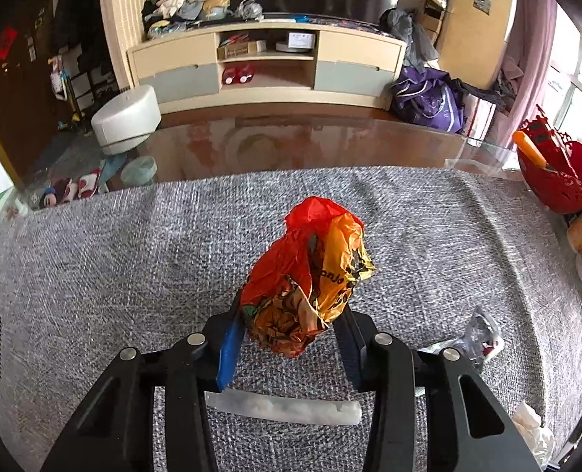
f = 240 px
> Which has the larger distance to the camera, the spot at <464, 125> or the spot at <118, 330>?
spot at <464, 125>
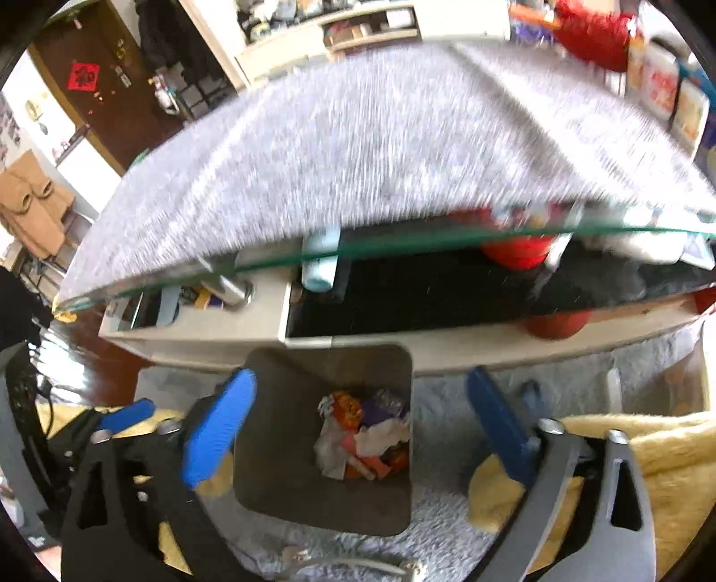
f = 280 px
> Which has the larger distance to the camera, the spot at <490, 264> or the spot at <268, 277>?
spot at <268, 277>
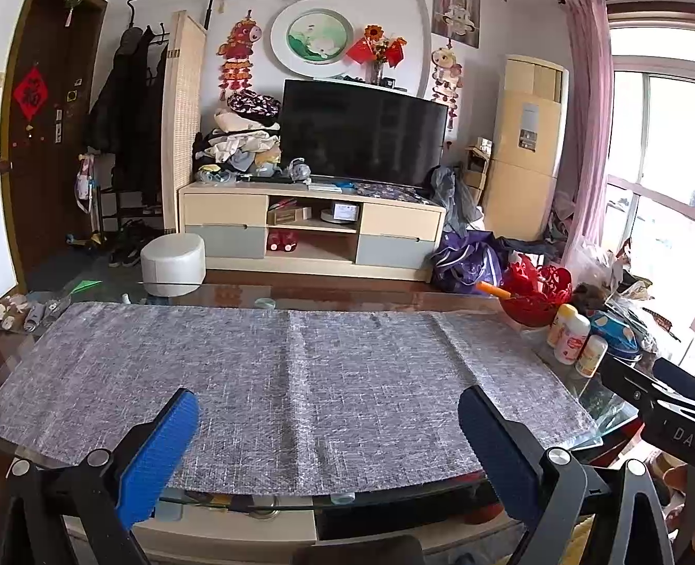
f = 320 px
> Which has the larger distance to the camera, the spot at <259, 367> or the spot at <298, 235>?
spot at <298, 235>
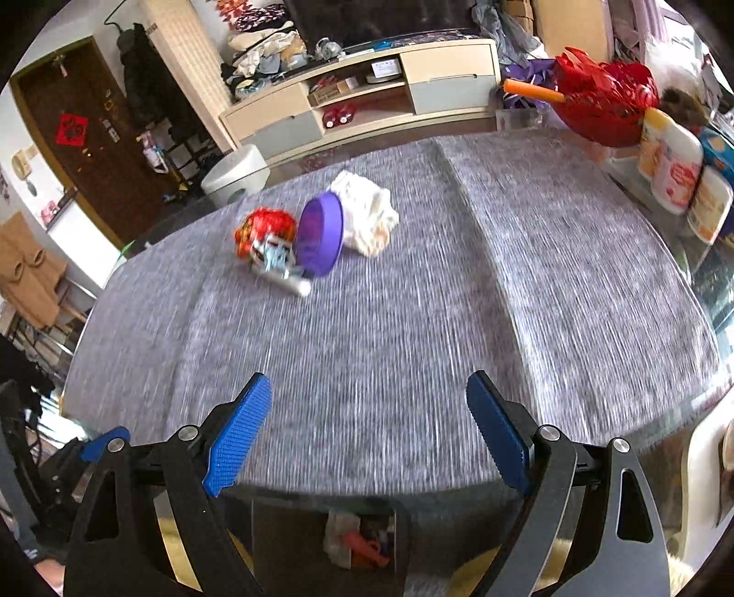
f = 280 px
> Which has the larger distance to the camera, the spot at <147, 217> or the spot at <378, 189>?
spot at <147, 217>
